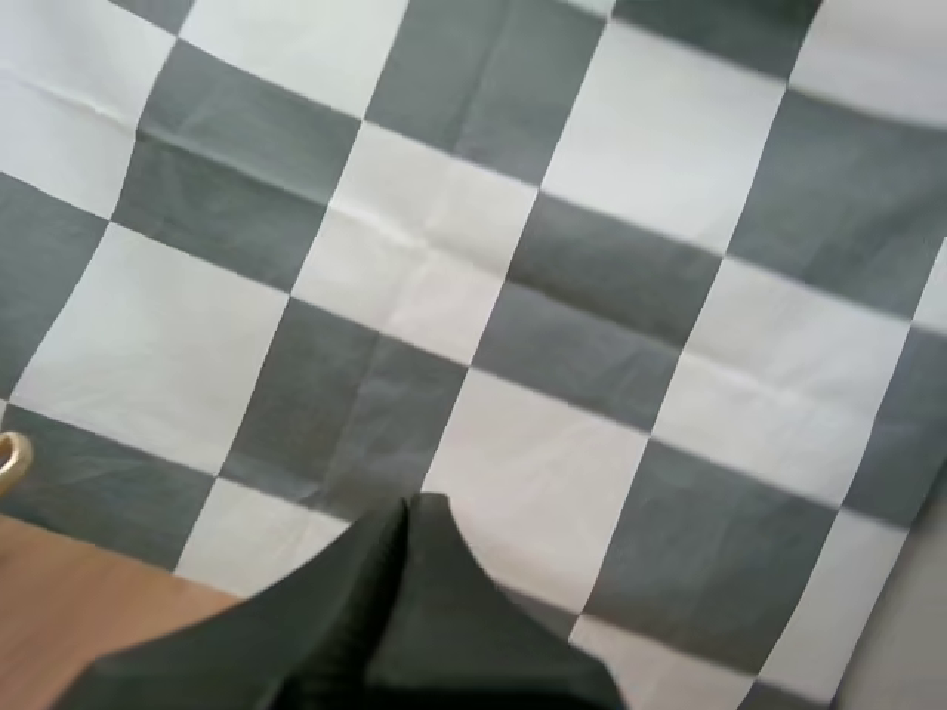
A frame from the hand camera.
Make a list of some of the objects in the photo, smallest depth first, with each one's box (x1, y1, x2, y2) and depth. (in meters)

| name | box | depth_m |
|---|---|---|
| gold metal ring | [0, 432, 33, 496] | 0.351 |
| checkered cloth | [0, 0, 947, 710] | 0.458 |

